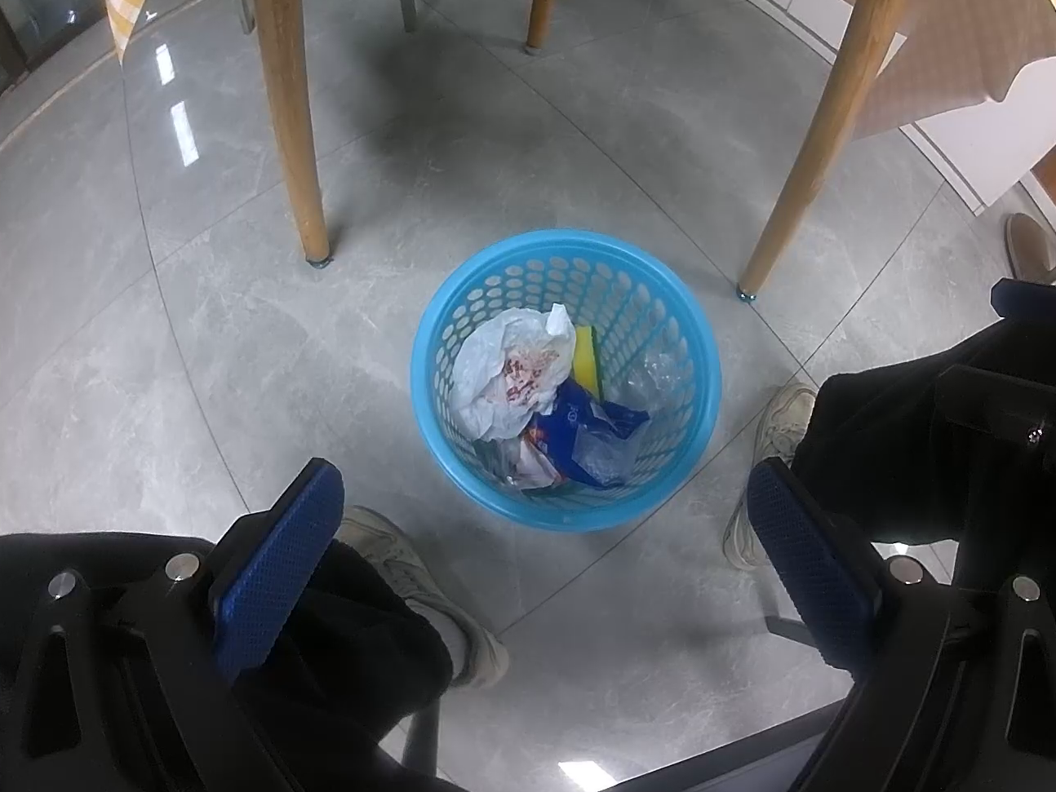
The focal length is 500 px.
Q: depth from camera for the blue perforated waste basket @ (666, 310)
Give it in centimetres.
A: 47.5
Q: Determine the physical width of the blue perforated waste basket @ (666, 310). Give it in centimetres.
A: 26.5
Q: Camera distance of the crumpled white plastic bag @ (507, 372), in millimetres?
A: 492
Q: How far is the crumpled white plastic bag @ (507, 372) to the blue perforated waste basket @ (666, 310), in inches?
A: 6.6
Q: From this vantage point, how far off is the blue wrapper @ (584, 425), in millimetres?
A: 441
